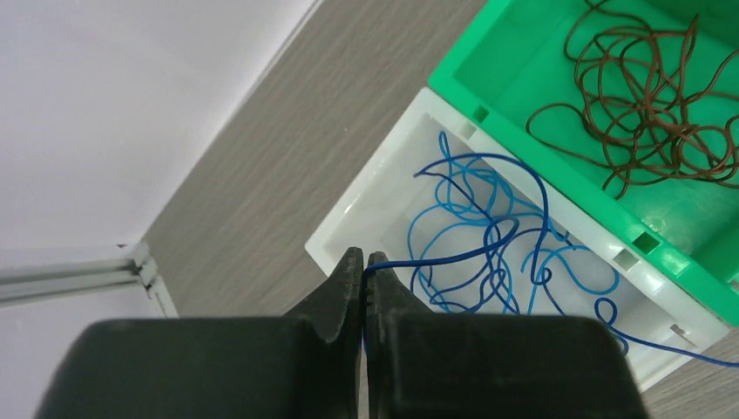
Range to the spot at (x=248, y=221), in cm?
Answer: 37.1
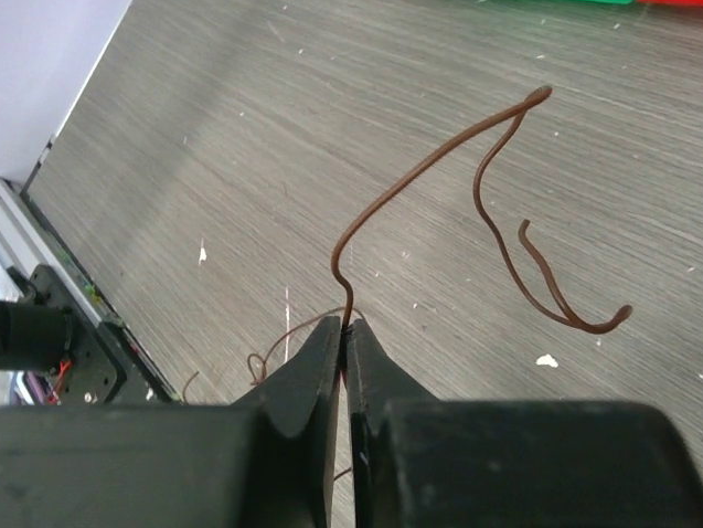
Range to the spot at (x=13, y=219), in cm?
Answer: 57.8
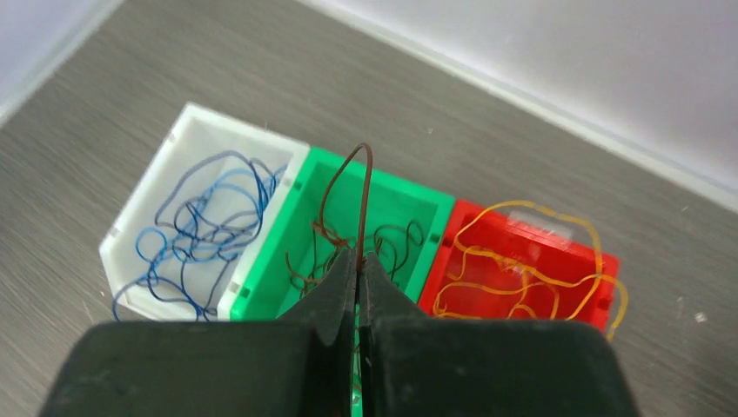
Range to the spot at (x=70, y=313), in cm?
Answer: 35.9
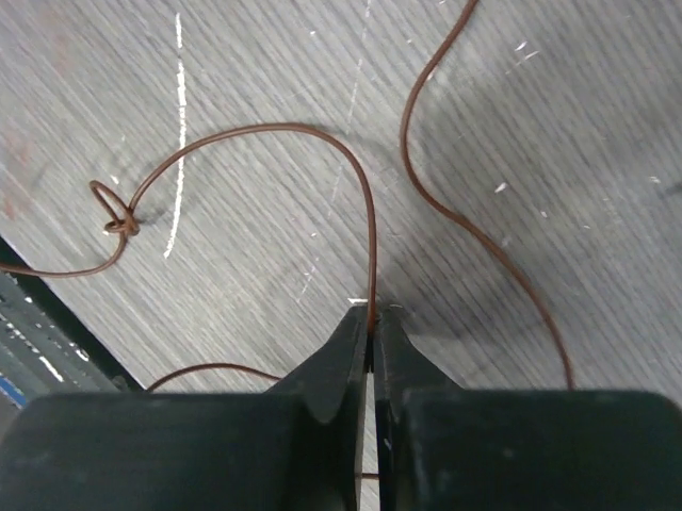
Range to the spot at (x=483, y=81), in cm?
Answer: 11.2
